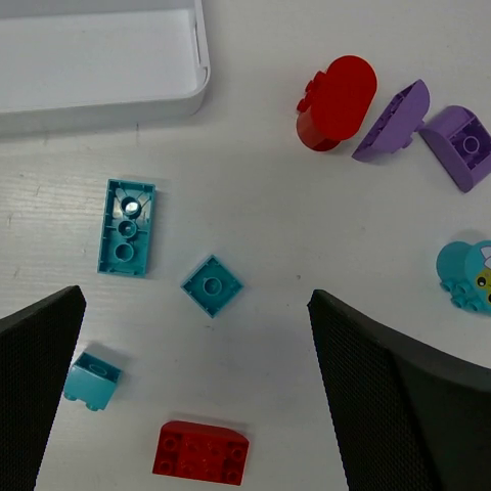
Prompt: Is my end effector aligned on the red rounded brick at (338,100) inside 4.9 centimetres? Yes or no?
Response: No.

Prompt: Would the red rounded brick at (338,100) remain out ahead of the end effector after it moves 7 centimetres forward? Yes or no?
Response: Yes.

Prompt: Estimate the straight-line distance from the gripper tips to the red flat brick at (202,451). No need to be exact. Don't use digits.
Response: Eighteen centimetres.

